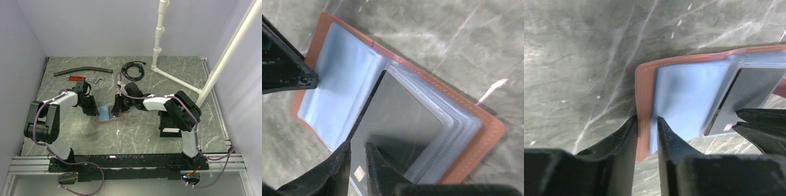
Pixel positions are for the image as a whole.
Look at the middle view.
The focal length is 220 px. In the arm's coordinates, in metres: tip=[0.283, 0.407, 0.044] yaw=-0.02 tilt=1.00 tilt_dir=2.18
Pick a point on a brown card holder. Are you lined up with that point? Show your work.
Brown card holder: at (479, 143)
Going straight down, the gripper lands at: (382, 140)
Error right in the picture ≈ 0.070 m
Error up in the picture ≈ 0.009 m
Picture right, in the arm's axes = (cos(yaw), sin(yaw)) = (cos(-0.02), sin(-0.02)) = (1.000, -0.020)
Picture up, in the arm's axes = (-sin(yaw), cos(yaw)) = (0.020, 1.000)
Move = error right * picture right + error up * picture up = 0.070 * (1.000, -0.020) + 0.009 * (0.020, 1.000) = (0.070, 0.008) m
Goal = tip + move = (0.283, 0.407) + (0.070, 0.008) = (0.353, 0.415) m
Distance to move = sqrt(0.070^2 + 0.008^2) = 0.070 m
Lined up (within 0.02 m)? 0.070 >= 0.02, so no
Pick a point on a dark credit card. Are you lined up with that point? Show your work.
Dark credit card: at (401, 120)
Going straight down, the gripper lands at: (382, 140)
Error right in the picture ≈ 0.030 m
Error up in the picture ≈ 0.020 m
Picture right, in the arm's axes = (cos(yaw), sin(yaw)) = (cos(-0.02), sin(-0.02)) = (1.000, -0.020)
Picture up, in the arm's axes = (-sin(yaw), cos(yaw)) = (0.020, 1.000)
Move = error right * picture right + error up * picture up = 0.030 * (1.000, -0.020) + 0.020 * (0.020, 1.000) = (0.030, 0.019) m
Goal = tip + move = (0.283, 0.407) + (0.030, 0.019) = (0.313, 0.426) m
Distance to move = sqrt(0.030^2 + 0.019^2) = 0.036 m
Lined up (within 0.02 m)? 0.036 >= 0.02, so no
